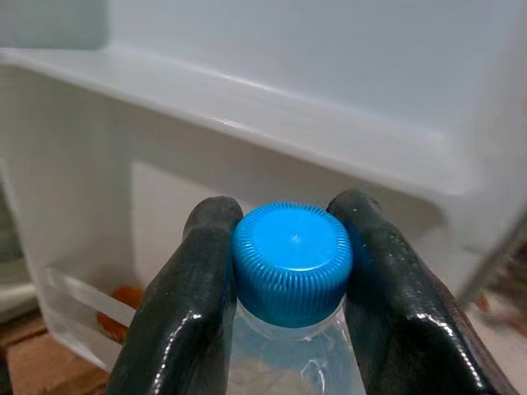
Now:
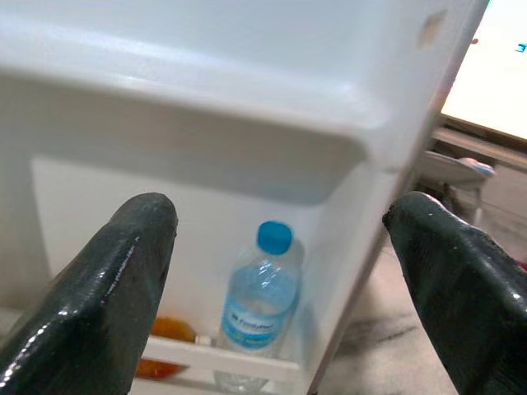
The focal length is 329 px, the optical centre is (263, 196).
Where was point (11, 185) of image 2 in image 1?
[115, 180]
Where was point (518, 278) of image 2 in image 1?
on the gripper
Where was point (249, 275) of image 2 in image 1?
hidden
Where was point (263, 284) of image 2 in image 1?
hidden
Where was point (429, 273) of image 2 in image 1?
on the gripper
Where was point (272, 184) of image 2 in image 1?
hidden
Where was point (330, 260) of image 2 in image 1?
hidden
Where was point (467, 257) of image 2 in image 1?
on the gripper
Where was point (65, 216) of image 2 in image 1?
[152, 214]
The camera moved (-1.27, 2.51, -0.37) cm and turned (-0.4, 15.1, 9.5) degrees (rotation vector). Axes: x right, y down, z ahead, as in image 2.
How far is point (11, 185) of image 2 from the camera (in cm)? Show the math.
Same point in image 1: (115, 180)
Lens distortion: small
Corrected for the turn = (115, 180) rotated by (0.4, -15.1, -9.5) degrees = (-7, 212)
Disparity in y = 212 - 185 = 27 px
Pixels from centre = 212 - 196 = 16 px
Depth = (focal length * move down - pixels from centre * move ahead) / disparity = (329 * 2.51 - 16 * (-0.37)) / 27 = (825.79 - (-5.92)) / 27 = 831.71 / 27 = 30.8 cm
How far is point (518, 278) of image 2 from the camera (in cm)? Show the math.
Same point in image 1: it moves with the camera, so can't triangulate
Depth ≈ 6.0 cm
